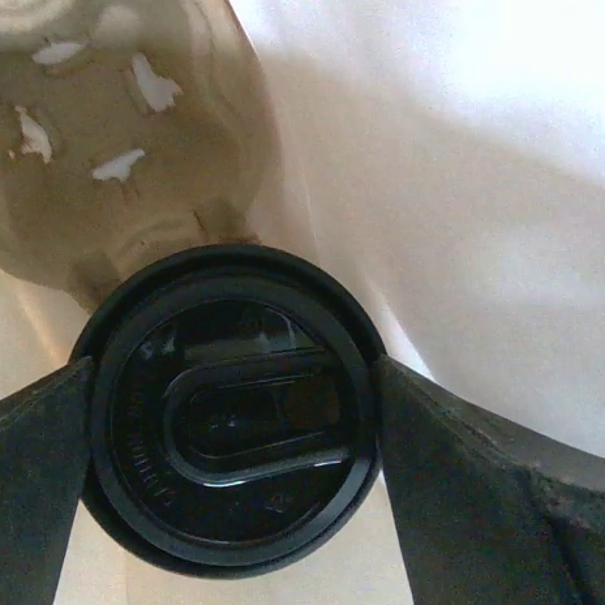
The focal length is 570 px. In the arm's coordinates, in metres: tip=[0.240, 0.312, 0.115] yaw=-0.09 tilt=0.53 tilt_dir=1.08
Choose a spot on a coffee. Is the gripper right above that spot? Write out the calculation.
Coffee: pixel (236, 356)
Going straight down, the gripper lands at: (230, 367)
Offset right in the picture ≈ 0.001 m
Offset up in the picture ≈ 0.005 m
Picture right, in the arm's axes = (cos(yaw), sin(yaw)) = (cos(-0.09), sin(-0.09)) = (0.996, -0.090)
Picture up, in the arm's axes = (-sin(yaw), cos(yaw)) = (0.090, 0.996)
Move = offset right × picture right + offset up × picture up = 0.001 × (0.996, -0.090) + 0.005 × (0.090, 0.996) = (0.001, 0.005) m
New position = tip + move = (0.240, 0.312) + (0.001, 0.005) = (0.241, 0.317) m
Length of the move = √(0.001² + 0.005²) = 0.005 m
Lined up (within 0.02 m)? 0.005 < 0.02, so yes
